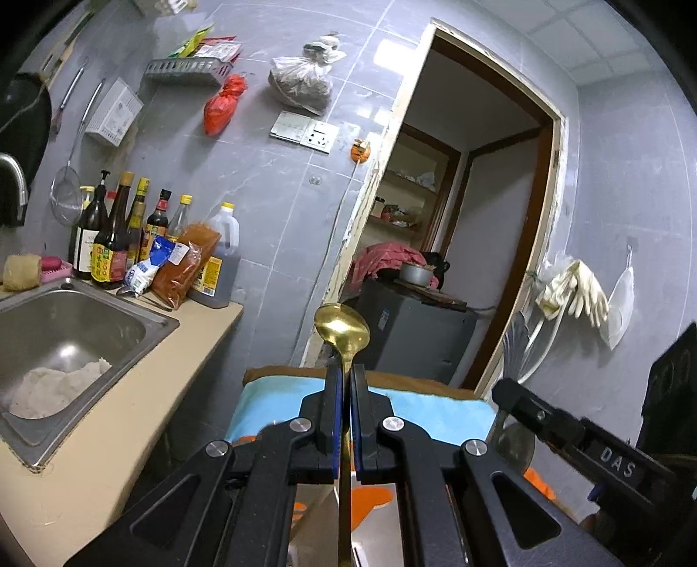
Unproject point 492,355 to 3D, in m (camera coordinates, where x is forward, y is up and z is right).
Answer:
(0.952, -0.205, 0.599)

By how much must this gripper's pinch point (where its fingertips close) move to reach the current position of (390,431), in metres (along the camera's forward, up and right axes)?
(-0.054, -0.005, 0.015)

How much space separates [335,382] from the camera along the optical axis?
0.345 feet

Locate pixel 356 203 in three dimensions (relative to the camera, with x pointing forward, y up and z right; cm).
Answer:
(69.0, 27.0, 3.2)

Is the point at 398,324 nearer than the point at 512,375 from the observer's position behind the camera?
No

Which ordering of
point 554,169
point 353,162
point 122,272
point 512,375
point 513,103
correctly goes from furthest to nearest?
1. point 513,103
2. point 554,169
3. point 353,162
4. point 122,272
5. point 512,375

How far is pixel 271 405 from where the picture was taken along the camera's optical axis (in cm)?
34.1

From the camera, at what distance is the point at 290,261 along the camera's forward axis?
69.9 centimetres

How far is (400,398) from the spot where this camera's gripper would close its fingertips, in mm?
376

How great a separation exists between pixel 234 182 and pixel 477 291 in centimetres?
135.0

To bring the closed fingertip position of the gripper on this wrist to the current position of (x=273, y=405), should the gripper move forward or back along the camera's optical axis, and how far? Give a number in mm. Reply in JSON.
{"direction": "forward", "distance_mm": 212}

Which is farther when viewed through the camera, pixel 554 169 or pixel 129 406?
pixel 554 169

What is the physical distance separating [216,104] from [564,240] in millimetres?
1294

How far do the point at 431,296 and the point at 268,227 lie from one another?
0.93 metres

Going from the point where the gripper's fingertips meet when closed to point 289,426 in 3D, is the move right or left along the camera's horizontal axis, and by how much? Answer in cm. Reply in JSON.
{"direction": "left", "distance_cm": 1.7}

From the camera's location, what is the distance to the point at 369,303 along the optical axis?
1488 millimetres

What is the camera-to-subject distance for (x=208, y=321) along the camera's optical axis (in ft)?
1.72

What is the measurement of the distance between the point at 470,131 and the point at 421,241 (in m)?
1.00

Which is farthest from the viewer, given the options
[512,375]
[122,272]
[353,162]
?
[353,162]

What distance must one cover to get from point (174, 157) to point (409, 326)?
3.701 feet

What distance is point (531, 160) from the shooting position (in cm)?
108.0

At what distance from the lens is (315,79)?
48.9cm

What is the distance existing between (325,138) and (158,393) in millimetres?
682

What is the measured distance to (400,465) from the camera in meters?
0.07

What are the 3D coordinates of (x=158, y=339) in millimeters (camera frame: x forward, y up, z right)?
(374, -60, -314)

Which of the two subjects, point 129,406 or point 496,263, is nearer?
point 129,406

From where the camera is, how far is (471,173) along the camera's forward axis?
172.2 centimetres
